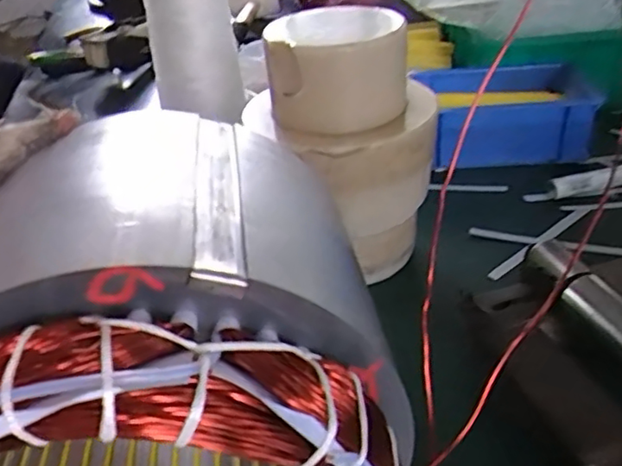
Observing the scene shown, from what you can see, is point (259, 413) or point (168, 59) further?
point (168, 59)

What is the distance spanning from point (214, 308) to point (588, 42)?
0.46 meters

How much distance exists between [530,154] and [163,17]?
305 millimetres

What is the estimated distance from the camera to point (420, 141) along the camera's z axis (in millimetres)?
328

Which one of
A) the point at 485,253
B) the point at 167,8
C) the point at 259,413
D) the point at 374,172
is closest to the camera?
the point at 259,413

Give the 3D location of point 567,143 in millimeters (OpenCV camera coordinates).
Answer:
(201, -70, 488)

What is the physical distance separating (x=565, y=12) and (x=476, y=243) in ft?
0.73

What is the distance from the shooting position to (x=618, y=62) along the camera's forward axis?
0.52 m

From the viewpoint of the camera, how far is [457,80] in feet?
1.72

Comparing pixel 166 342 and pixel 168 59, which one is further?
pixel 168 59

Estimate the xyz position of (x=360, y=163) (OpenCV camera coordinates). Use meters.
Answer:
(0.026, -0.037, 0.326)

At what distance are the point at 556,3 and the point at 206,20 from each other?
0.922 feet

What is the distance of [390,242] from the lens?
37.1cm

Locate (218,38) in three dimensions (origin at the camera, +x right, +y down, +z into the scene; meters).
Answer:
(-0.073, -0.154, 0.489)

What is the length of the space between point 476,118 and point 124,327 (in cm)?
37.8

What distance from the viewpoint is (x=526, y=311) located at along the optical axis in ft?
1.02

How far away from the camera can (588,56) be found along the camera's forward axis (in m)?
0.51

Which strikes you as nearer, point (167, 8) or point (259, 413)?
point (259, 413)

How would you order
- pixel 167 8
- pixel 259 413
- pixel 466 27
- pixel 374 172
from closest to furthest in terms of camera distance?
pixel 259 413 < pixel 374 172 < pixel 167 8 < pixel 466 27

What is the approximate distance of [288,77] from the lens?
0.33 meters

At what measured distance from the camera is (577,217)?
0.43m

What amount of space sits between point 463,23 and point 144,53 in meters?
0.43

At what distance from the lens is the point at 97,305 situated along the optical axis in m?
0.15
